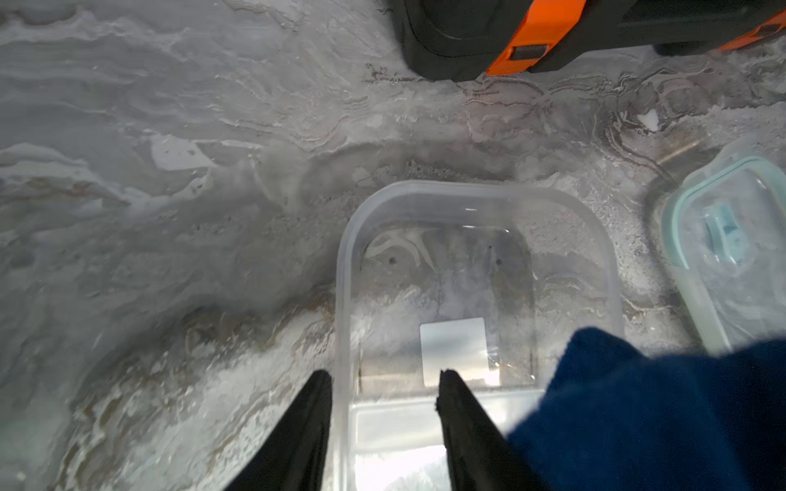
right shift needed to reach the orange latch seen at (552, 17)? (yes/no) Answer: Yes.
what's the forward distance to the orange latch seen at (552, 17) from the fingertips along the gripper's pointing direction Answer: Approx. 12.5 centimeters.
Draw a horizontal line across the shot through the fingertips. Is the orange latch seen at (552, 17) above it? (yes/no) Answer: Yes.
